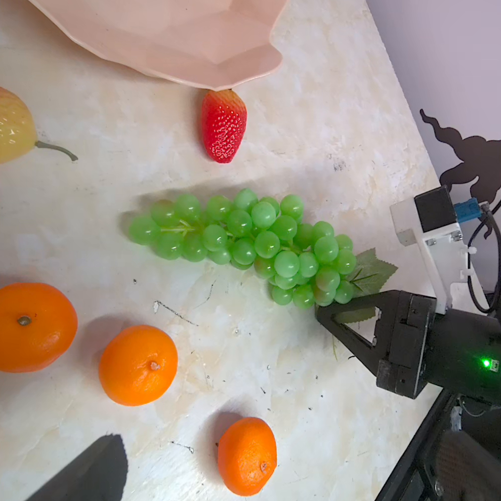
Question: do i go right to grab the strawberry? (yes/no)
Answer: No.

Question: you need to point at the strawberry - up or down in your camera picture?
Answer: up

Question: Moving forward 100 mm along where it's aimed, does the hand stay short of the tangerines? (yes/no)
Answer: No.

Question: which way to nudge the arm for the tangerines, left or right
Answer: left

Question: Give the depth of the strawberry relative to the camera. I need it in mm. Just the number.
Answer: 269

